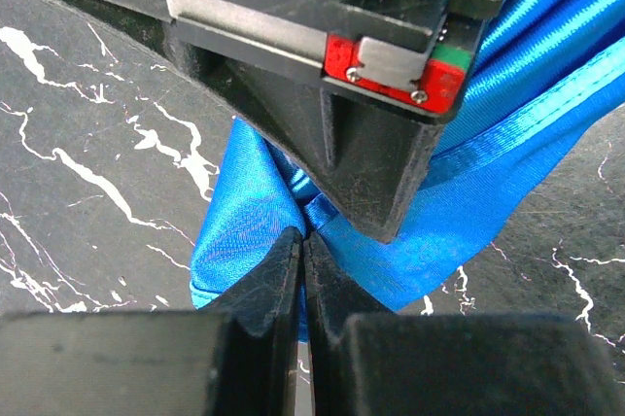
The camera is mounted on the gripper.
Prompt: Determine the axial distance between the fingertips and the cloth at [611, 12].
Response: 0.021 m

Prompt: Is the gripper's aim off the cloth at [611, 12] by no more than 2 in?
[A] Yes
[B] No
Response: B

